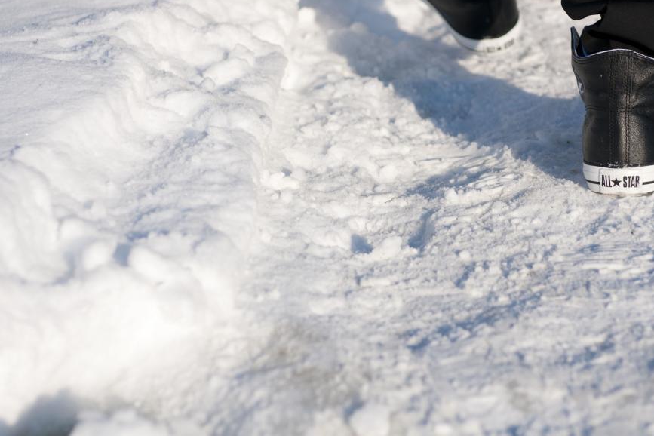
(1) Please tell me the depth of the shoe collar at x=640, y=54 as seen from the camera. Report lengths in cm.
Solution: 107.8 cm
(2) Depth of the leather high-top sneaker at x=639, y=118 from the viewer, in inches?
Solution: 43.6 in
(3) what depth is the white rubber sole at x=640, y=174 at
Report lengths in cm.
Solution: 110.9 cm
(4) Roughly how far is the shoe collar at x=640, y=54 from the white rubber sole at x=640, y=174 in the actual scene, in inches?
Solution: 4.7 in
